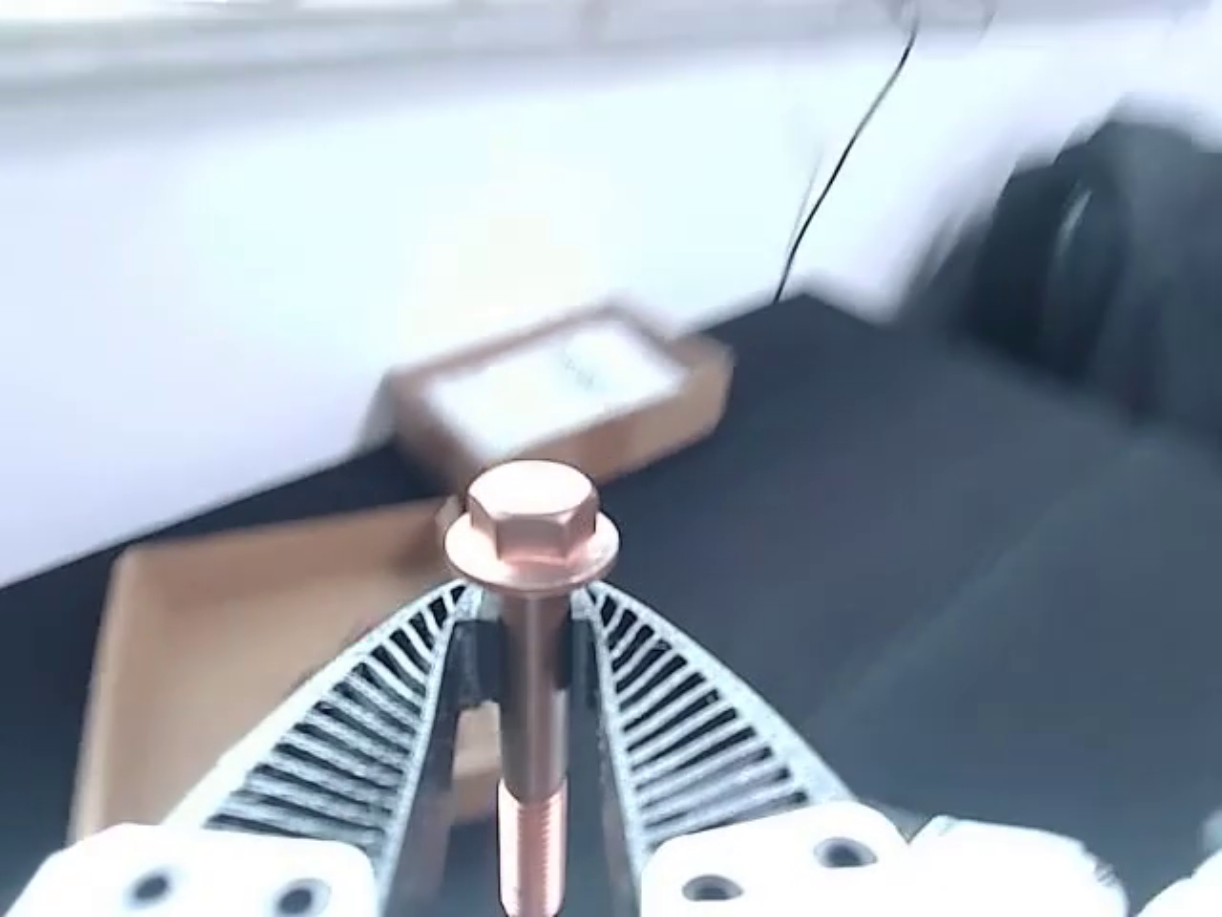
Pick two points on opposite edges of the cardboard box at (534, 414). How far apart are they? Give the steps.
Real span ~ 23.5 cm
Edges: (410, 454), (729, 353)
Span in the image = sqrt((729 - 410)**2 + (454 - 353)**2) = 335 px
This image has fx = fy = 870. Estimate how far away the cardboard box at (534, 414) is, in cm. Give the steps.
Distance from the camera = focal length * real span / span in the image = 870 * 23.5 / 335 = 61.0 cm
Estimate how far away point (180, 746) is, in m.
0.366
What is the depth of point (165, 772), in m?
0.356
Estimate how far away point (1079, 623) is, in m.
0.526
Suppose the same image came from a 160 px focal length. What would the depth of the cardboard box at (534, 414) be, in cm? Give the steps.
Distance from the camera = focal length * real span / span in the image = 160 * 23.5 / 335 = 11.2 cm
